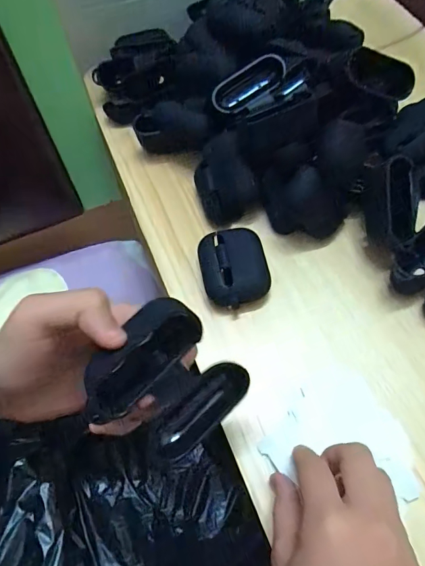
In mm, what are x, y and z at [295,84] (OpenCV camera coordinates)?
(69, -165, 337)

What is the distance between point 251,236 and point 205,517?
0.227 m

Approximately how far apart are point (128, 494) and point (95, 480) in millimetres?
29

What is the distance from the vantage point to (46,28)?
1.704 feet

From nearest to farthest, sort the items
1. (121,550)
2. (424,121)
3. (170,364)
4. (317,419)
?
1. (170,364)
2. (317,419)
3. (121,550)
4. (424,121)

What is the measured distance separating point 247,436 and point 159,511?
10.6 cm

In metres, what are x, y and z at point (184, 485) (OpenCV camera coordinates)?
(-0.022, 0.163, 0.315)

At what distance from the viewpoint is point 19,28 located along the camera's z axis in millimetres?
517

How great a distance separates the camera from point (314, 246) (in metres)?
0.343

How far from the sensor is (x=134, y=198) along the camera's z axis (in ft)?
1.263

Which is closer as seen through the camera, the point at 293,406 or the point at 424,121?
the point at 293,406

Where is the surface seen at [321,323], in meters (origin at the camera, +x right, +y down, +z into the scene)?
(0.086, 0.032, 0.311)

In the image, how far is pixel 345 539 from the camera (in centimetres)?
16.9

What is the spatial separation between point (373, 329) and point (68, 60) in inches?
21.66

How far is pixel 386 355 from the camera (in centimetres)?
29.5

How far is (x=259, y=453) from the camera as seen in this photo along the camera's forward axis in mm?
265

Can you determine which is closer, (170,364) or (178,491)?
(170,364)

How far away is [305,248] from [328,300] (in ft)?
0.167

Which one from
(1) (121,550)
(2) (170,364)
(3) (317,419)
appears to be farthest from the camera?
(1) (121,550)

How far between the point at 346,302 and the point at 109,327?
0.675ft

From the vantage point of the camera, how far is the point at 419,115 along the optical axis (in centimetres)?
34.0

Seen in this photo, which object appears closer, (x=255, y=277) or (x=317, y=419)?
(x=317, y=419)

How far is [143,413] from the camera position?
0.707 ft
